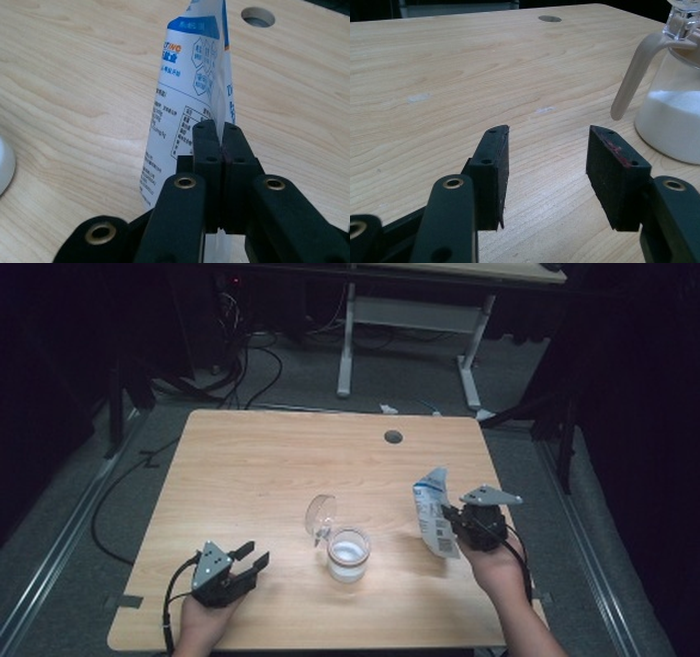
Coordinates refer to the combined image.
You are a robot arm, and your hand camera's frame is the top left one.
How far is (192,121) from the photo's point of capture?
0.13m

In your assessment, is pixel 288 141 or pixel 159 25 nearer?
pixel 288 141

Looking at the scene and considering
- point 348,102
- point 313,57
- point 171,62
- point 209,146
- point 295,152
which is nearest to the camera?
point 209,146

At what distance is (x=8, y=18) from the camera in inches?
13.29

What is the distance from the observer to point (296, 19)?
361 millimetres

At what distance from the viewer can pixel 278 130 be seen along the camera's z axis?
256 millimetres

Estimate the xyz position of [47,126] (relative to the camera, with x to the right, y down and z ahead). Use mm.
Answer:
(-120, -5, 252)

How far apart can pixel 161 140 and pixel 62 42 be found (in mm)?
238

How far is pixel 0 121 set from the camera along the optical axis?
25.4 cm

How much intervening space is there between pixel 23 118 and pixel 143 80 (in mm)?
123

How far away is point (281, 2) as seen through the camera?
0.38 meters

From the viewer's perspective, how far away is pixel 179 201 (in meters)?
0.07

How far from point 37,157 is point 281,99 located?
247 millimetres

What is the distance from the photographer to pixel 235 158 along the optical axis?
0.08 metres

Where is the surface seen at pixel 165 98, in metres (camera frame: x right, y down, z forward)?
(-0.005, -0.017, 0.138)

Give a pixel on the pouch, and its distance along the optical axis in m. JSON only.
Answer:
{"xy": [191, 74], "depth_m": 0.125}

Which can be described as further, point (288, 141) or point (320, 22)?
point (320, 22)
